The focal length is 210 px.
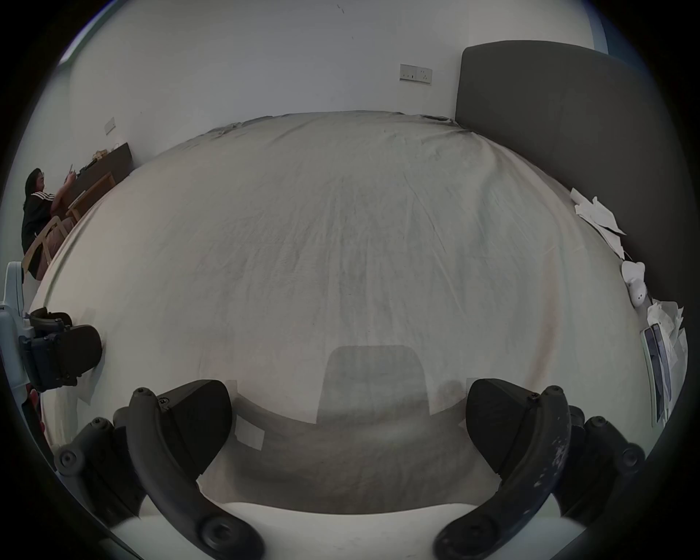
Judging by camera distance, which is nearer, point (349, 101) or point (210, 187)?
point (210, 187)

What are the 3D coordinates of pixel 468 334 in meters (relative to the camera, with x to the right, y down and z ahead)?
(0.065, 0.030, 0.100)

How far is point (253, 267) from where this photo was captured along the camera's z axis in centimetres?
13.1

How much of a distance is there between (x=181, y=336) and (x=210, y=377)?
3.8 cm

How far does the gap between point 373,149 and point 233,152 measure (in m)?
0.306

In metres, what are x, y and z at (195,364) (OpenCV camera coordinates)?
(-0.085, 0.046, 0.087)

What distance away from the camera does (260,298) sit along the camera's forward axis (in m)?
0.115

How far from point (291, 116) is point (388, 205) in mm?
985

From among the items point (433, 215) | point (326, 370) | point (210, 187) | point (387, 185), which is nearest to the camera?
point (326, 370)

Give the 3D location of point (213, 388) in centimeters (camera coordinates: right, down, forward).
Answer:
(-5.6, 4.4, 6.5)

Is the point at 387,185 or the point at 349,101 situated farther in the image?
the point at 349,101

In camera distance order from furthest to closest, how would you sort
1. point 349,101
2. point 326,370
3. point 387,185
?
point 349,101, point 387,185, point 326,370

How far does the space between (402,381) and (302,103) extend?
1.263 meters

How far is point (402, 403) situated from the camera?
0.080 meters

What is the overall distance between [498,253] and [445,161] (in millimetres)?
224

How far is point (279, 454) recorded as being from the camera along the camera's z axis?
0.206ft

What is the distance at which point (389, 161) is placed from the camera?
0.856 ft

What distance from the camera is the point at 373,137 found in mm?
369

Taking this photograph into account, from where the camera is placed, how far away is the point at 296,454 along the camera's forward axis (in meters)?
0.065

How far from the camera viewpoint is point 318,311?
0.111 meters

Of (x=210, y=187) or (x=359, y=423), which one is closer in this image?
(x=359, y=423)

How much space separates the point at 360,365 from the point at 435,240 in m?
0.108

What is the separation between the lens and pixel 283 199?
189 millimetres
